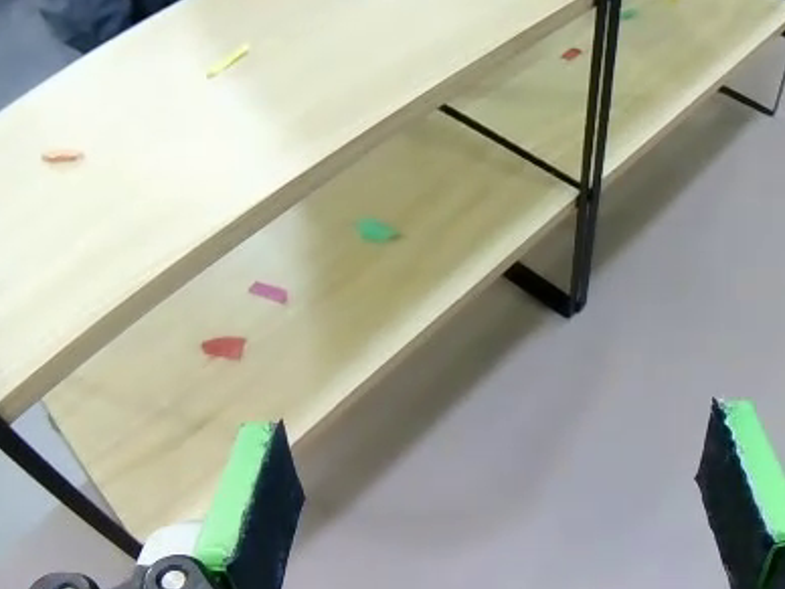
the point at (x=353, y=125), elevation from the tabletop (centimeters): 34.0
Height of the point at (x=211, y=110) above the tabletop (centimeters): 34.1
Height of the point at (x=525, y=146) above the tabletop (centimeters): 15.8
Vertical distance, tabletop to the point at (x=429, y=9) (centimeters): 34.0
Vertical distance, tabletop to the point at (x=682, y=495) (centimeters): 0.0
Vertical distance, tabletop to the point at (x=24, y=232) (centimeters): 34.2
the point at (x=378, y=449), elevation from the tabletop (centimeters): 0.0
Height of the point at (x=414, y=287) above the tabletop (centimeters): 16.0
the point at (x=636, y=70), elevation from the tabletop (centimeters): 16.2
